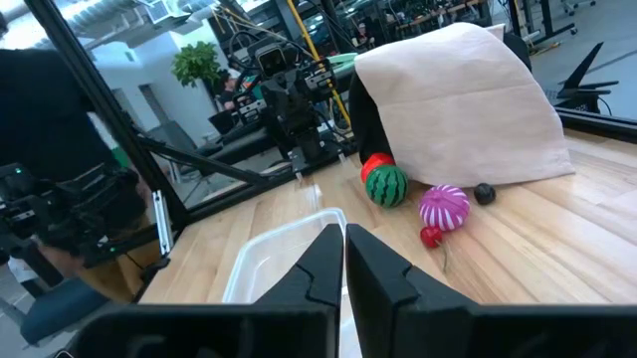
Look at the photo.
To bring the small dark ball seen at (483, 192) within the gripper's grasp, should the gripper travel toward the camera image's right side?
Yes
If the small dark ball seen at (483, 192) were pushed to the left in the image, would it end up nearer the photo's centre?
Yes
